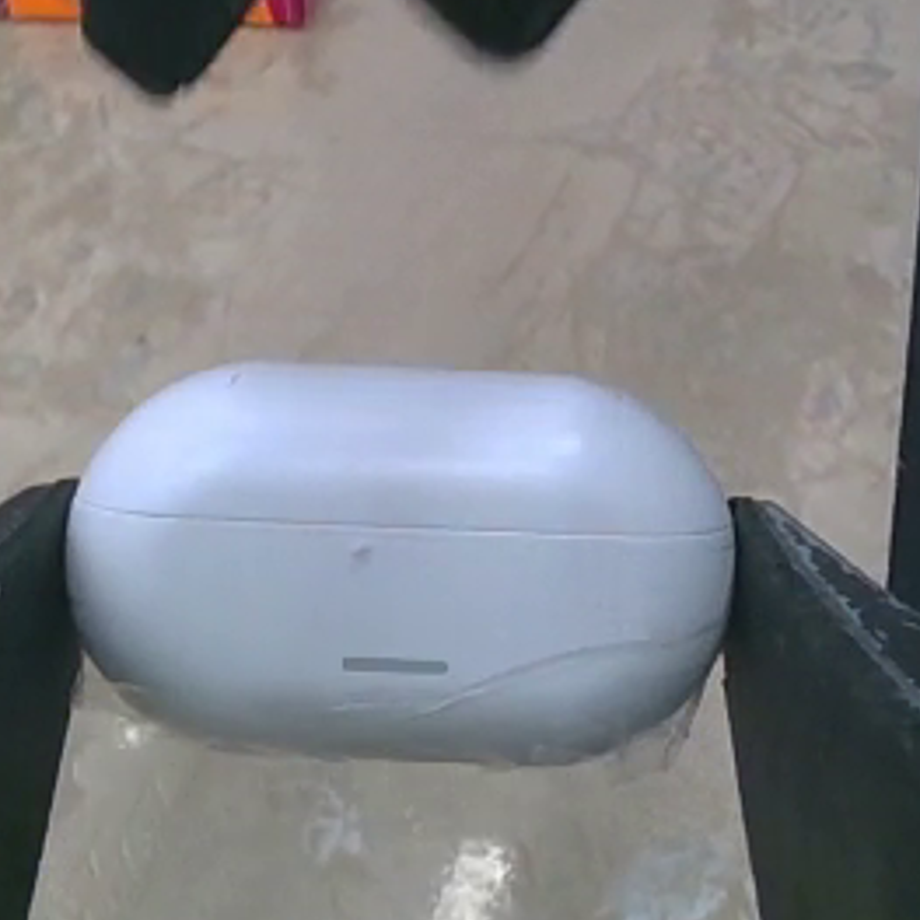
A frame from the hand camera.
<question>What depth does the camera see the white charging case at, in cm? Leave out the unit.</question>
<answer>12.7</answer>
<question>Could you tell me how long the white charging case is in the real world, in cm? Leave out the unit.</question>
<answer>6.4</answer>
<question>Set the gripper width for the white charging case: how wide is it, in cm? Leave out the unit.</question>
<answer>3.8</answer>
